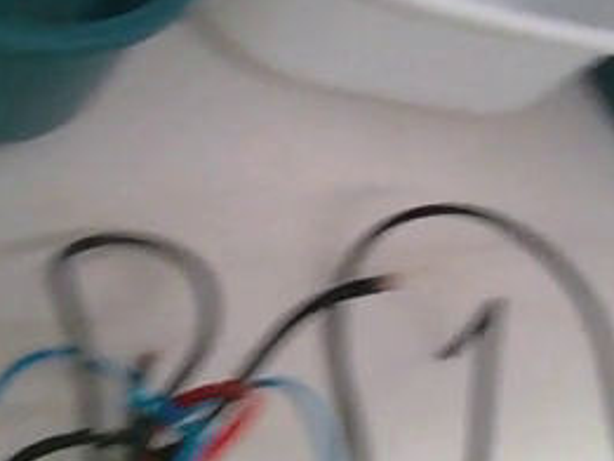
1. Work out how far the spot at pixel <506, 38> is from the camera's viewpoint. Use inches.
~10.2 in
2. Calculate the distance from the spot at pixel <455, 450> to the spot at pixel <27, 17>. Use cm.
~16.8 cm
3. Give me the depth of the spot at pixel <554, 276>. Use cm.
~30.8 cm
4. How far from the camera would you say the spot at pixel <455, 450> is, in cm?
~25.9 cm
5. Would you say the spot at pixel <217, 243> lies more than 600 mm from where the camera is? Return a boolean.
False
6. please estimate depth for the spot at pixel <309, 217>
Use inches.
~10.7 in
